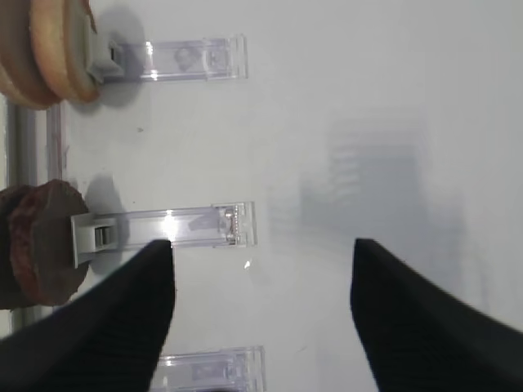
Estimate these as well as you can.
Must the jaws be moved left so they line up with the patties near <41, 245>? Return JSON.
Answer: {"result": true}
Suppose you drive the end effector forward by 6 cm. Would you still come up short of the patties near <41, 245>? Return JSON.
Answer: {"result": true}
